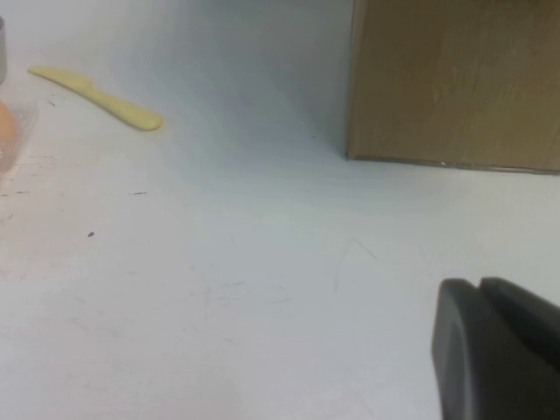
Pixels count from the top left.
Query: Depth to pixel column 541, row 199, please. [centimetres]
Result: approx. 35.5 centimetres
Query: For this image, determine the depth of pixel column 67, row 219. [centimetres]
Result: approx. 35.1 centimetres
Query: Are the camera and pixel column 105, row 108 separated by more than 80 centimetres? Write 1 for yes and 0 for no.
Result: 0
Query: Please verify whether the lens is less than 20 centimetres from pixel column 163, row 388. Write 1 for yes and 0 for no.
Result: 0
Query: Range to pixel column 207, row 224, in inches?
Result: approx. 13.5 inches
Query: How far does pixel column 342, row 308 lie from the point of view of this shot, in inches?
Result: approx. 11.2 inches
